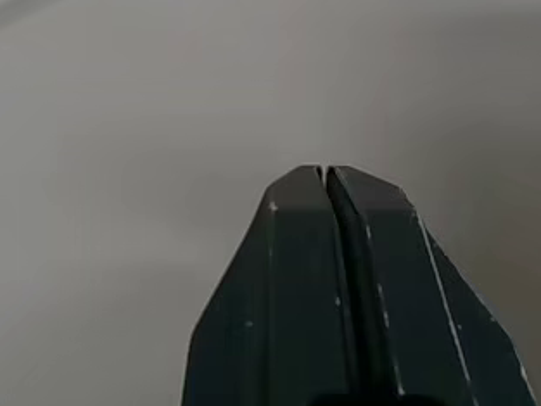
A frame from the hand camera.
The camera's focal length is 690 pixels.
1. which is nearer, the spot at pixel (x=71, y=2) or the spot at pixel (x=334, y=323)
the spot at pixel (x=334, y=323)
2. What's the range from the camera to the spot at pixel (x=486, y=360)? [millimetres]
about 61 mm
3. If I'm looking through this camera, how far away is the spot at pixel (x=203, y=318)? [millimetres]
about 68 mm
